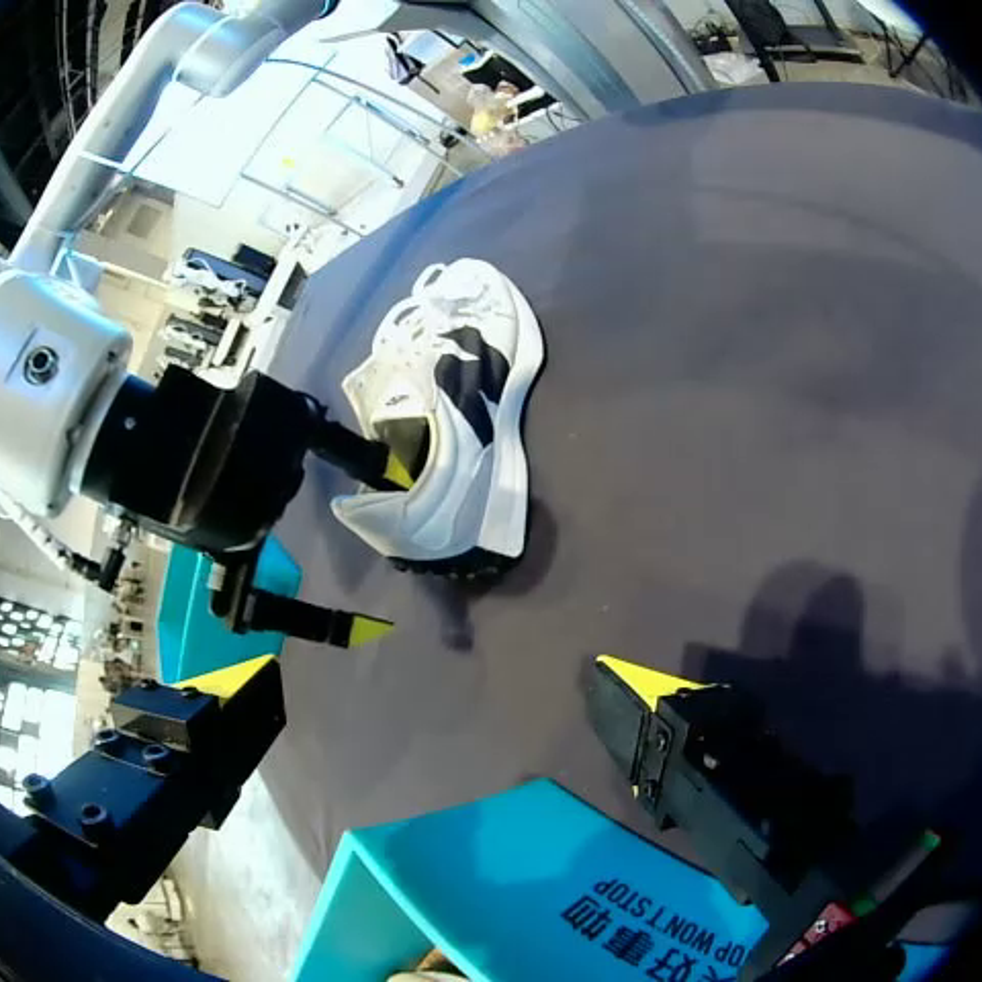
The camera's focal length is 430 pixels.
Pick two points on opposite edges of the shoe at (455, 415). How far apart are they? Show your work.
Actual size ≈ 12.4 cm
Edge pixels: (352, 405), (521, 422)
Size in pixels = √((521 − 352)² + (422 − 405)²) = 170 px
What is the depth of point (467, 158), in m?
2.378
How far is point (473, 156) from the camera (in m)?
2.304
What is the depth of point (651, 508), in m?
0.231
